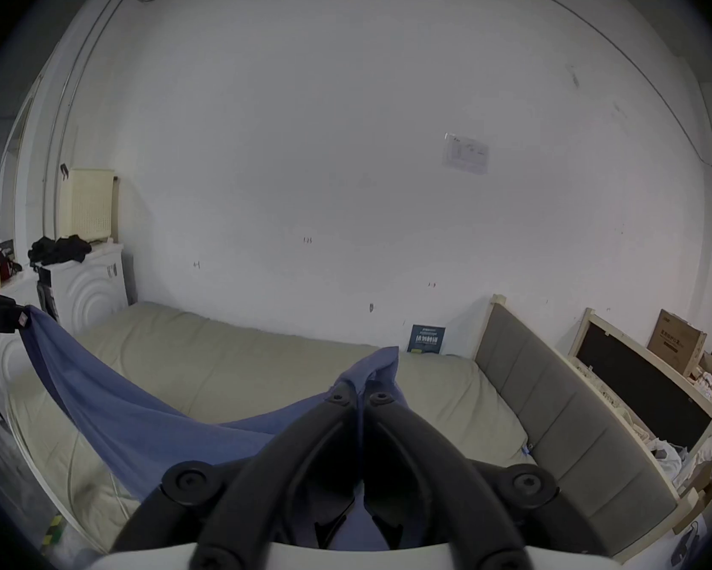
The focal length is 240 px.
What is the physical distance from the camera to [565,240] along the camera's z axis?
100.5 centimetres

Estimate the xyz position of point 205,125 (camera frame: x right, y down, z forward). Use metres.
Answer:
(-0.804, -0.835, 0.938)

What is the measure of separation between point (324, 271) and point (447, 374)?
73.2 centimetres

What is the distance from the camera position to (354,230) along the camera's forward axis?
3.517ft

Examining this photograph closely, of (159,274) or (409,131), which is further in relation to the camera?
(159,274)

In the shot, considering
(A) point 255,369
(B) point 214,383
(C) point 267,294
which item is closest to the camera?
(B) point 214,383

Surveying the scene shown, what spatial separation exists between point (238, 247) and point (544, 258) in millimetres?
1612

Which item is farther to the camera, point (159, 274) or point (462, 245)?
point (159, 274)

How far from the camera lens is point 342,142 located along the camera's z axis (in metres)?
0.959

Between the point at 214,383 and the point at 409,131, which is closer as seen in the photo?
the point at 214,383

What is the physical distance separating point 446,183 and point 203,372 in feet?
4.206

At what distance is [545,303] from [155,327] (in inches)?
82.89

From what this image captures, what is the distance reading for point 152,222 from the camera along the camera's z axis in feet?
3.612

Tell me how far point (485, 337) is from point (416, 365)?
370 millimetres

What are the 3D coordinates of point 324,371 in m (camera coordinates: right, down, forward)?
(-0.129, 0.348, 0.936)

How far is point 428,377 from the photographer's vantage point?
94.6 cm

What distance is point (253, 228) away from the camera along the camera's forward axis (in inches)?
42.89

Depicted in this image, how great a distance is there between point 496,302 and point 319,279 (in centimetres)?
86.0

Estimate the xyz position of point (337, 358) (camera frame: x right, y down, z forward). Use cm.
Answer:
(-8.2, 32.4, 103.8)

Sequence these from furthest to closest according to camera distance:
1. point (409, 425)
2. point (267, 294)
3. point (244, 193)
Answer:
point (267, 294)
point (244, 193)
point (409, 425)

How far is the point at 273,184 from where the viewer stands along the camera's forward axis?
102.6 centimetres

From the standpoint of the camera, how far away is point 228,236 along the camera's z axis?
43.55 inches

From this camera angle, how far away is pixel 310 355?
1.024 meters
